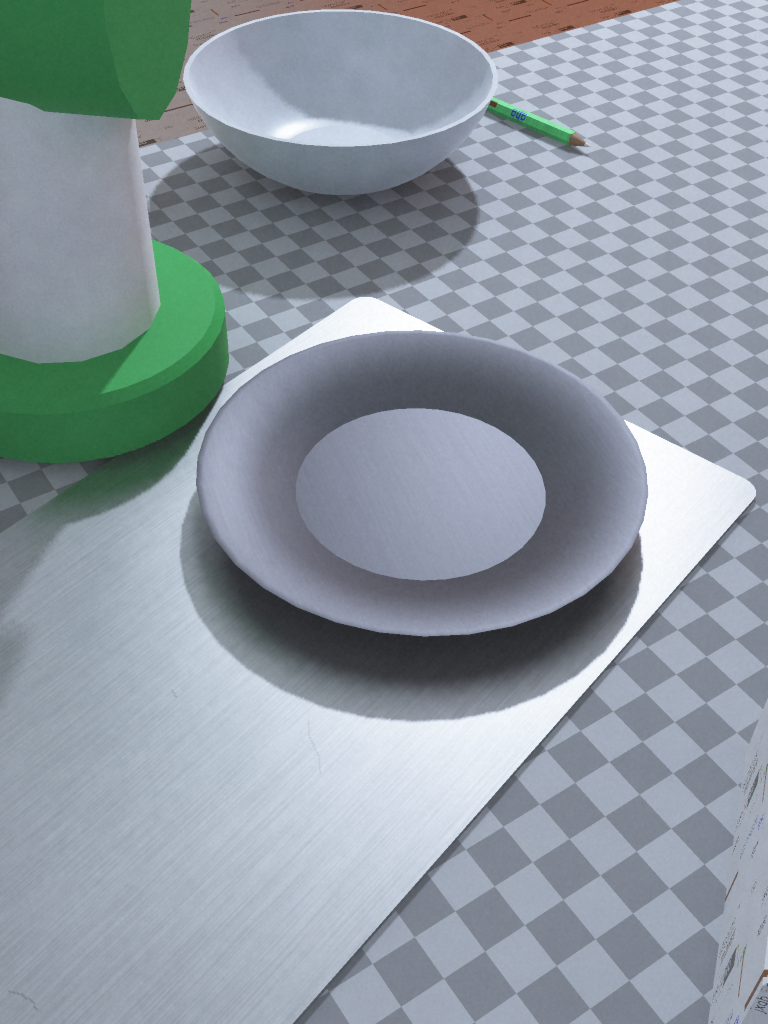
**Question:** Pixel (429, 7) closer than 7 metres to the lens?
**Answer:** Yes

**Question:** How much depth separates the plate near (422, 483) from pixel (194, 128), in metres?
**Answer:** 2.007 metres

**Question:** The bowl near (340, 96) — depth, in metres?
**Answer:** 0.748 metres

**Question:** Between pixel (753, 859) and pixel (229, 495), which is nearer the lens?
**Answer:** Pixel (753, 859)

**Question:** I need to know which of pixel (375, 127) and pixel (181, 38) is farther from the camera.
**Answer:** Pixel (375, 127)

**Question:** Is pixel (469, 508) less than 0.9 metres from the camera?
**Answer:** Yes

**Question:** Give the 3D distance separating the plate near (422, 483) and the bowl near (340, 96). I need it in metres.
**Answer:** 0.354 metres

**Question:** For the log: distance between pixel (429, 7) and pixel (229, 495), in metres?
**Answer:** 2.829 metres

